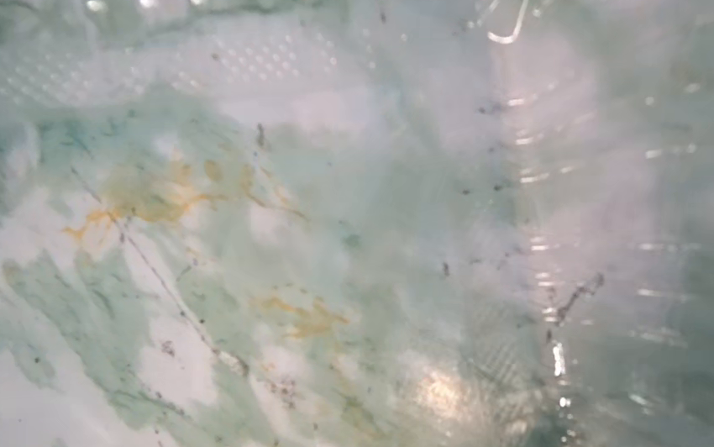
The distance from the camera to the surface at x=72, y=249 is 7.1in.
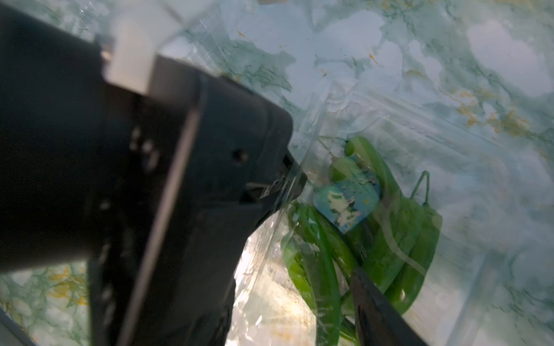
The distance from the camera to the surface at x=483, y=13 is 7.1in.
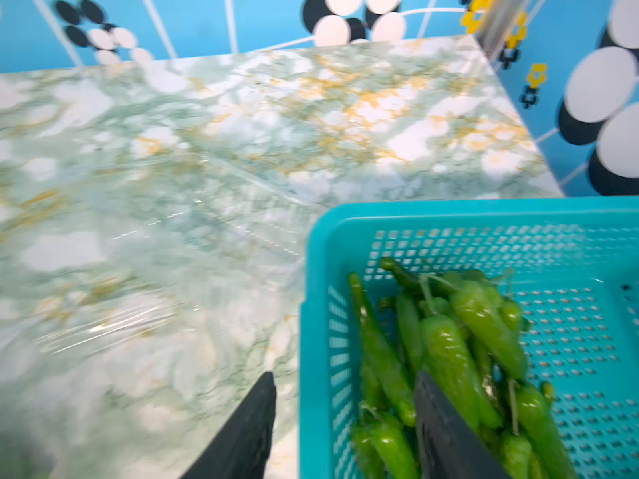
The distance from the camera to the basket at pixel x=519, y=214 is 7.3in.
